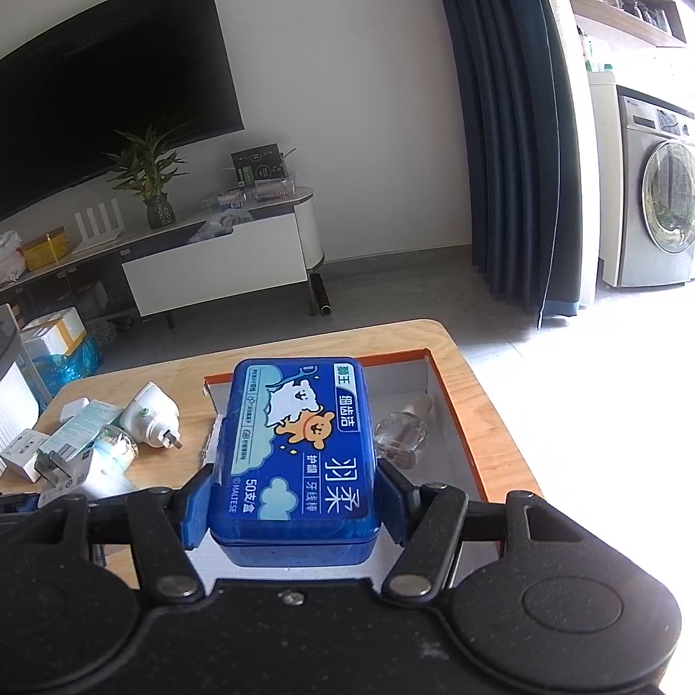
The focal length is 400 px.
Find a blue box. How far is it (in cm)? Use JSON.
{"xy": [292, 493], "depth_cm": 11.5}
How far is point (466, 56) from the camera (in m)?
1.00
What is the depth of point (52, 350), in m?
1.22
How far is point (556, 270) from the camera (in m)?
1.02
